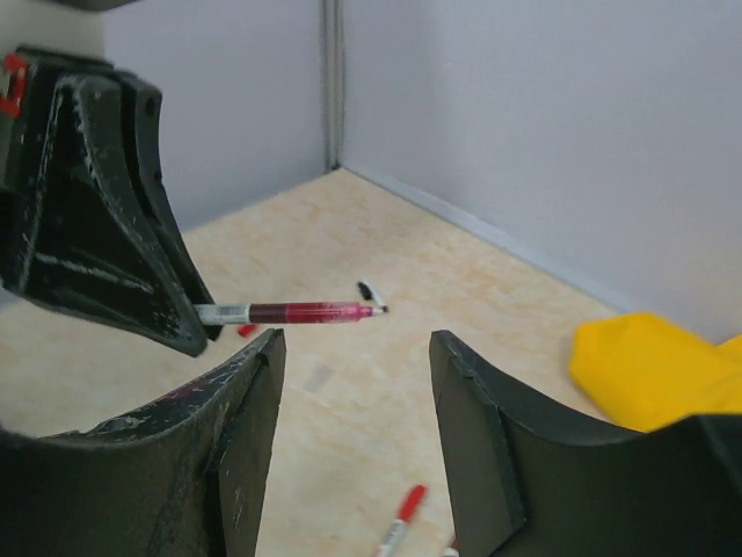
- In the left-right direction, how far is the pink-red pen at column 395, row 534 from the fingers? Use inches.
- Probably 1.1 in right.
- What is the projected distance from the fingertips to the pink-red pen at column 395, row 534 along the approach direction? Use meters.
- Close to 0.009 m.
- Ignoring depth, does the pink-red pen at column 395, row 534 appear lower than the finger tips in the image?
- Yes.
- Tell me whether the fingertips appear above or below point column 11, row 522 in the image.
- In the image, the fingertips are above point column 11, row 522.
